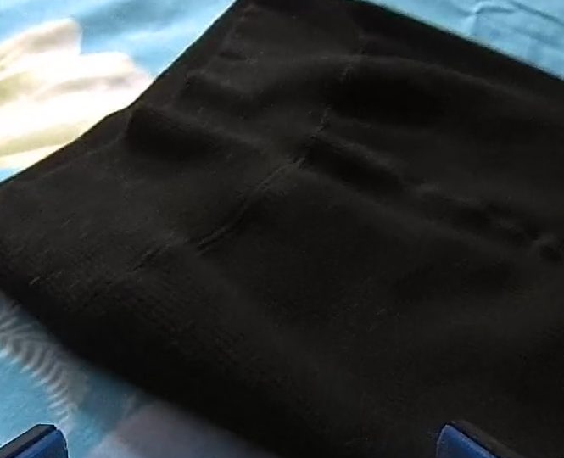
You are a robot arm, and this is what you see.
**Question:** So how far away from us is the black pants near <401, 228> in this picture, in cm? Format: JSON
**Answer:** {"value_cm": 23.5}

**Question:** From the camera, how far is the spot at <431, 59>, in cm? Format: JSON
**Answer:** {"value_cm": 34.3}

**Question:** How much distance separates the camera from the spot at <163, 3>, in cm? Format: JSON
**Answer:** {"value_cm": 33.7}

